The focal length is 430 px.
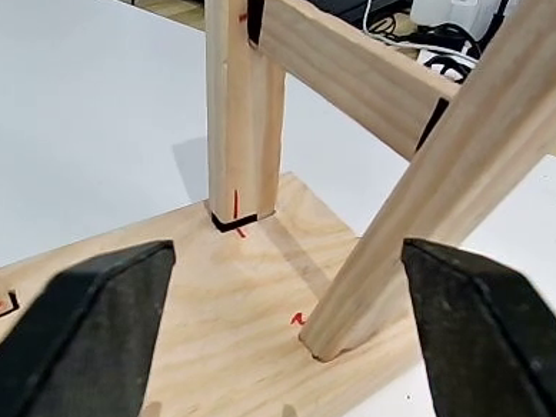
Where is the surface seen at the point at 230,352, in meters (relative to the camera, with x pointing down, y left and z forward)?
(0.062, 0.020, 0.184)

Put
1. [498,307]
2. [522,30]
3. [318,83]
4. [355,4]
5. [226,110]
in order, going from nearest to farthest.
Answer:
1. [498,307]
2. [522,30]
3. [318,83]
4. [226,110]
5. [355,4]

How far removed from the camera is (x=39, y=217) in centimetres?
27.6

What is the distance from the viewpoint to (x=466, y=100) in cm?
10.0

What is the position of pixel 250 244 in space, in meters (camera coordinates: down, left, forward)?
(0.020, 0.015, 0.234)

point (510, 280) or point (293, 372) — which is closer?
point (510, 280)

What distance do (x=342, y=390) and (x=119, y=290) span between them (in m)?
0.131

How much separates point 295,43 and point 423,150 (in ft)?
0.257

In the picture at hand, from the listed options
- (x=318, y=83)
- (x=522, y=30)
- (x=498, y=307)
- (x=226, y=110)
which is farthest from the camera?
(x=226, y=110)

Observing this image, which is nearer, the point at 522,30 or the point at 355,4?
the point at 522,30

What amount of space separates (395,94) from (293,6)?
5.7cm

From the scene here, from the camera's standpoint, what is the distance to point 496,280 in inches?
2.69

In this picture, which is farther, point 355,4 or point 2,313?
point 355,4

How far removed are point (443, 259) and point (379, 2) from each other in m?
0.606

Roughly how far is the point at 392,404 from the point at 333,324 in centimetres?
6.2

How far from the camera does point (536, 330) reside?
59 millimetres

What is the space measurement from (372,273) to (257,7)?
0.118 m

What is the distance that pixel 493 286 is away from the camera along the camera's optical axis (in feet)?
0.220

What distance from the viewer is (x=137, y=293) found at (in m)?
0.084

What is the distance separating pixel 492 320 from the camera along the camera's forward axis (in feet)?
0.202

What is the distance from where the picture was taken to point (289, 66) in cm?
17.6

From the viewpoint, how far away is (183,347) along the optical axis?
183 millimetres

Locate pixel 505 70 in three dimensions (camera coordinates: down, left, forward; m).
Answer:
(-0.029, -0.047, 0.091)
